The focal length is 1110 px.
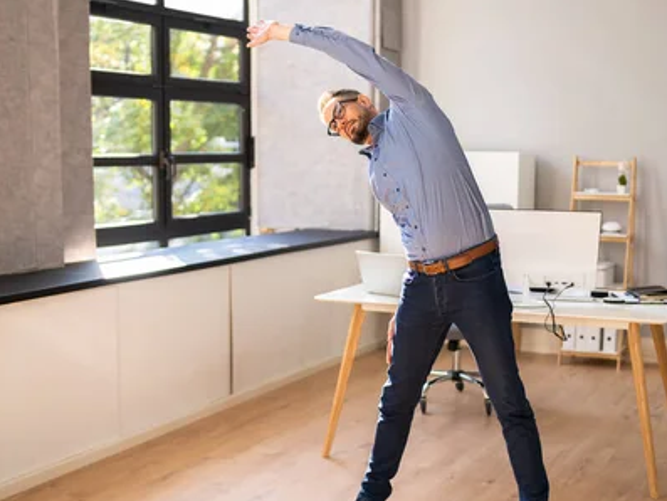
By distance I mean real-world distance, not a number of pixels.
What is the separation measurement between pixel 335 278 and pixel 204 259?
1.48 m

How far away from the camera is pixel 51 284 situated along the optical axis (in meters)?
4.77

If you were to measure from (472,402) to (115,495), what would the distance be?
7.42 ft

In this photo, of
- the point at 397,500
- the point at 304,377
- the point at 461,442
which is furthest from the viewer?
the point at 304,377

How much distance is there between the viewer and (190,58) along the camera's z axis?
705cm

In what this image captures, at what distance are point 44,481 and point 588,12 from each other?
477 cm

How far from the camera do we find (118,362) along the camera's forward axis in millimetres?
5174

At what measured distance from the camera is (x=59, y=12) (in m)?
5.45

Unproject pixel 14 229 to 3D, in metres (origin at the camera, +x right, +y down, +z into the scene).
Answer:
(-1.45, -0.09, 5.09)

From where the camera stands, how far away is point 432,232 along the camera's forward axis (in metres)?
3.82

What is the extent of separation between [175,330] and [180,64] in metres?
2.07

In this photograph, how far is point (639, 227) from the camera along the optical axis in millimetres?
7404

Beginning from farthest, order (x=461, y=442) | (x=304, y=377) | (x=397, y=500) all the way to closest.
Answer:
(x=304, y=377)
(x=461, y=442)
(x=397, y=500)

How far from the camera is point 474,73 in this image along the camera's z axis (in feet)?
25.8

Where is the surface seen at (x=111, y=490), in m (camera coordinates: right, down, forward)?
(-0.93, 1.00, 4.66)

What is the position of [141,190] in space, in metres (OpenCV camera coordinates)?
(-1.14, -0.36, 6.68)

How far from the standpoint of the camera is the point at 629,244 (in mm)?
7246

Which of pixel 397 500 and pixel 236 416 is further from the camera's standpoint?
pixel 236 416

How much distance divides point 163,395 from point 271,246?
1.42m

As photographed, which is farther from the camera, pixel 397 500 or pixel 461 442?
pixel 461 442

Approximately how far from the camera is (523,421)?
3.80 metres

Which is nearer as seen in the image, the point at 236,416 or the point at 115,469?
the point at 115,469

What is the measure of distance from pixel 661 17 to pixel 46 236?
4.28 m
